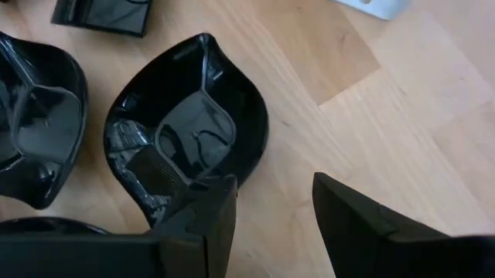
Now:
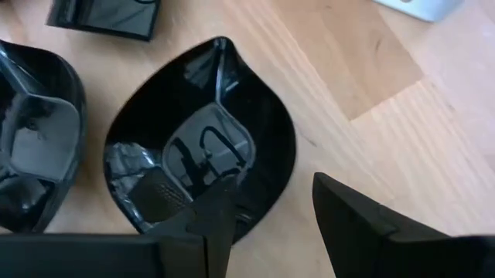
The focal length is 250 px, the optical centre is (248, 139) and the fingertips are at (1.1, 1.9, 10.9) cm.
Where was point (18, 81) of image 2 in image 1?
[25, 73]
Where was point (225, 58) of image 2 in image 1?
[208, 51]
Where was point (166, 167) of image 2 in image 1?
[158, 146]
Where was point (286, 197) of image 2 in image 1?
[260, 169]
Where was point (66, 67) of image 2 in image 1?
[70, 60]
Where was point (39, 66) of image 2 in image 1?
[44, 60]
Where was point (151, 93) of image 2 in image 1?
[143, 80]
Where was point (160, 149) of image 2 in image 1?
[153, 129]
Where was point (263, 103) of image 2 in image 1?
[241, 91]
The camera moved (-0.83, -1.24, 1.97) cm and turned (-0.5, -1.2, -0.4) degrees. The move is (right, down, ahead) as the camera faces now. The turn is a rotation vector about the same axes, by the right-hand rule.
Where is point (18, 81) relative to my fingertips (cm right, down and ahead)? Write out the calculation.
Same point in image 1: (25, 73)
Lens distortion: small
Without the rotation = (25, 73) rotated by (0.5, 1.2, 0.4) degrees = (34, 70)
Disparity in x = 34 - 18 = 16 px
Pixels from centre = 34 - 248 = -214 px
Depth = (focal length * move right - pixels from centre * move ahead) / disparity = (250 * (-0.83) - (-214) * 1.97) / 16 = (-207.5 - (-421.58)) / 16 = 214.08 / 16 = 13.4 cm
Right of the camera: about -12.5 cm
Down from the camera: about -3.2 cm
Offset = (right, down, depth) - fingertips = (-12.5, -3.2, 13.4) - (1.1, 1.9, 10.9) = (-13.6, -5.1, 2.5) cm
Would the fingertips close on that exact spot? no
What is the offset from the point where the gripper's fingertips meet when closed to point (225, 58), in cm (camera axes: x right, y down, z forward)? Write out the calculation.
Same point in image 1: (208, 51)
Lens distortion: small, but the point shifts too little to triangulate reliably
Depth: about 11.8 cm
Right of the camera = (x - centre x) * depth / focal length = (225 - 248) * 11.8 / 250 = -1.1 cm
Down from the camera = (y - centre y) * depth / focal length = (58 - 139) * 11.8 / 250 = -3.8 cm
Offset = (right, down, depth) - fingertips = (-1.1, -3.8, 11.8) - (1.1, 1.9, 10.9) = (-2.2, -5.7, 0.9) cm
Would the fingertips close on that exact spot? no
